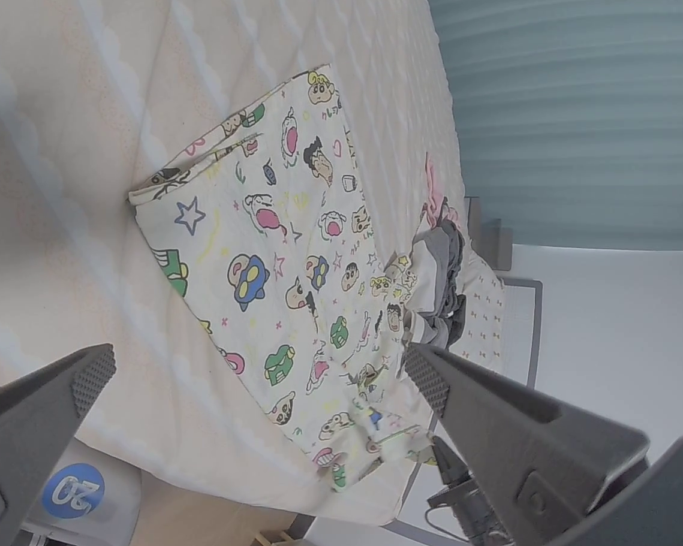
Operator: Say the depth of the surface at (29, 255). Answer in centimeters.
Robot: 11.7
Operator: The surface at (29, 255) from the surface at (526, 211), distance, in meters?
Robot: 2.285
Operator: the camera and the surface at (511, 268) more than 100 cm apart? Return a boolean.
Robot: True
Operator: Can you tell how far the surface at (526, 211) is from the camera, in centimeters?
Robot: 191.4
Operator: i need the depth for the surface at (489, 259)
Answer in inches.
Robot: 79.9
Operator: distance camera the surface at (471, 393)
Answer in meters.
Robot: 0.078
